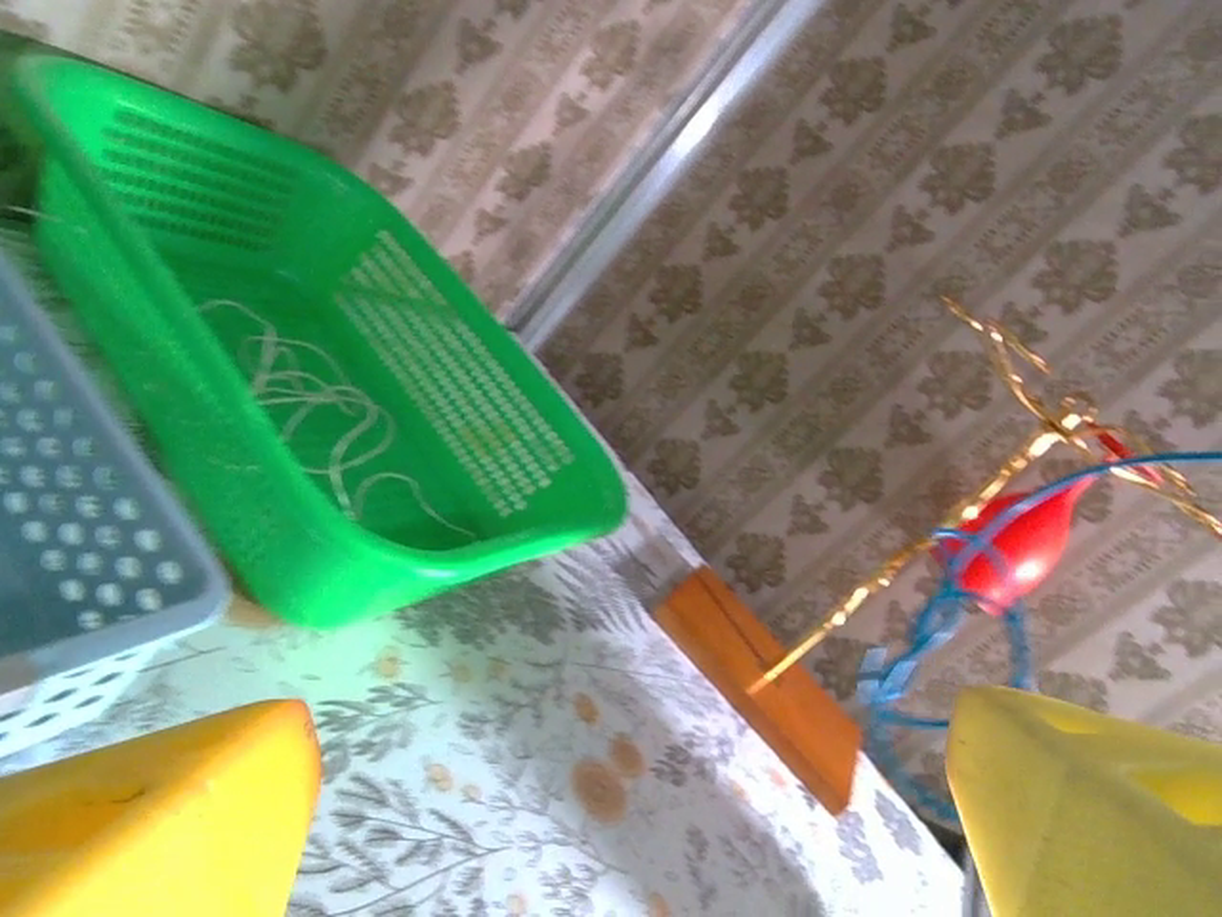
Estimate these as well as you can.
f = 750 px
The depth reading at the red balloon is 612 mm.
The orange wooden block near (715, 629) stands 18 mm high.
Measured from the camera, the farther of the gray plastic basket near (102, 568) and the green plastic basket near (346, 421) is the green plastic basket.
